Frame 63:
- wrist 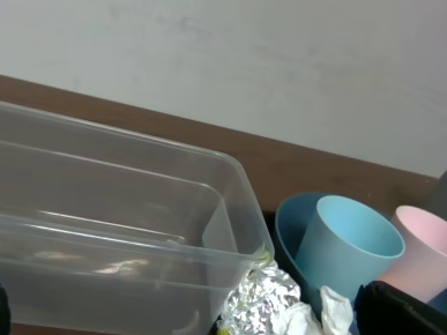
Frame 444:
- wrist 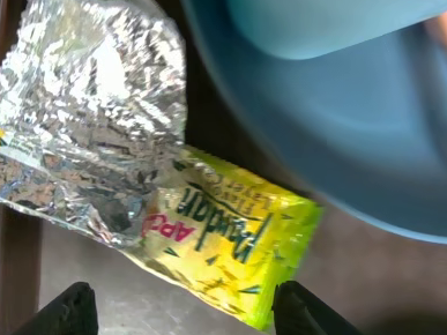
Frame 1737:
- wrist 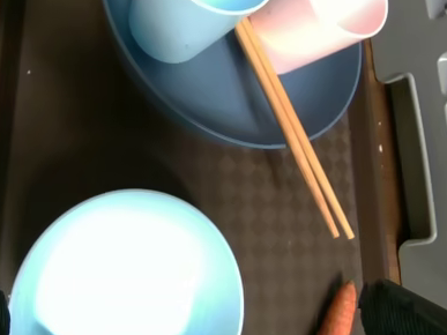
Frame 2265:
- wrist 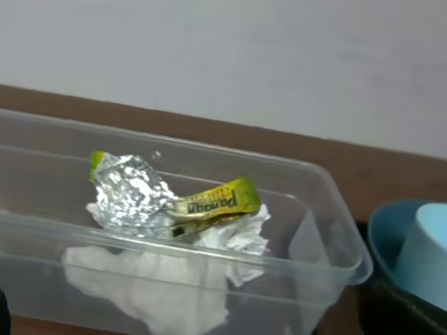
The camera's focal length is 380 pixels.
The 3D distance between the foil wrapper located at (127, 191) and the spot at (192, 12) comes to 33 centimetres.
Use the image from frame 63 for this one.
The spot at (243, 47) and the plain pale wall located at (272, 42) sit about 5 centimetres from each other.
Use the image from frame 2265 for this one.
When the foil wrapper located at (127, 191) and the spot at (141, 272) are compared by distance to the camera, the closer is the spot at (141, 272).
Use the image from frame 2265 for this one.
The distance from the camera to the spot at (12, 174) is 32 centimetres.
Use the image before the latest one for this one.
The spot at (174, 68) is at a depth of 27 centimetres.
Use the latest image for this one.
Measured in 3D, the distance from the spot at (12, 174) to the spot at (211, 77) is 34 centimetres.
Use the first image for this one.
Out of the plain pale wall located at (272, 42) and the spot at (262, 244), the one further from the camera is the plain pale wall located at (272, 42).
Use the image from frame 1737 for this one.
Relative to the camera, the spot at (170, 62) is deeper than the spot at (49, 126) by 4 centimetres.
